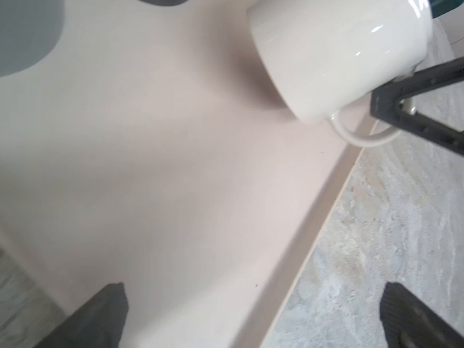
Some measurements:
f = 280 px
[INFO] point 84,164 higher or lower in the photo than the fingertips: Higher
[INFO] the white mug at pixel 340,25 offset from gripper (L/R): Right by 4.6cm
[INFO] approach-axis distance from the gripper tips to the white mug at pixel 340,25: 8.8cm
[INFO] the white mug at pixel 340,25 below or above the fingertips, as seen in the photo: Above
